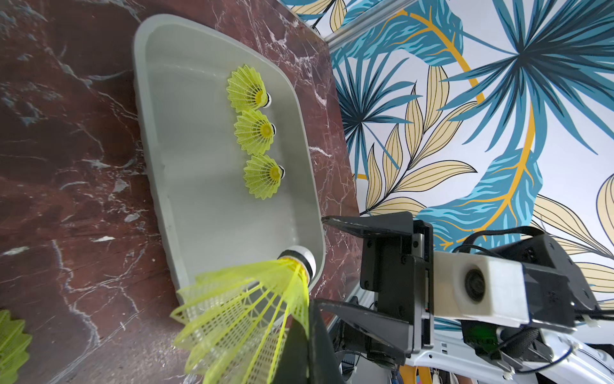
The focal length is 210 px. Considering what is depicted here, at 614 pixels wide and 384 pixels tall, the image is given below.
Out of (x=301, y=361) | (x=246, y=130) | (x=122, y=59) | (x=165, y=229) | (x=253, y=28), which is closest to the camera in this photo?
(x=301, y=361)

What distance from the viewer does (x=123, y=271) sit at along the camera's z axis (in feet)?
0.689

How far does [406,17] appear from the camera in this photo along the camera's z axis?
63.3 cm

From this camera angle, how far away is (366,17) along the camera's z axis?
67.0 centimetres

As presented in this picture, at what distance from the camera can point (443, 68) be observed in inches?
23.59

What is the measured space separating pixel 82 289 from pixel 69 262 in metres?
0.025

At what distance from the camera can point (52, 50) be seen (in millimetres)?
191

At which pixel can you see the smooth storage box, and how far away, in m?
(199,206), 0.278 m

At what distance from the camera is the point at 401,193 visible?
0.708m

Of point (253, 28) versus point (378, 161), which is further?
point (378, 161)

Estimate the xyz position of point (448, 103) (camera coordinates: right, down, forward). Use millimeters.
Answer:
(399, -232, 604)

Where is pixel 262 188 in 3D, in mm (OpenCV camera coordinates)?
(-72, -4, 352)

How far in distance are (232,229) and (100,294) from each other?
0.149m

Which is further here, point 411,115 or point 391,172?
point 391,172

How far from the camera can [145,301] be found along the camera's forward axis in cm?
22.1

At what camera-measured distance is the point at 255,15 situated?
0.429m

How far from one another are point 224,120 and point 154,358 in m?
0.285

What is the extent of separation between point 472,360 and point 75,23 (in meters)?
0.694
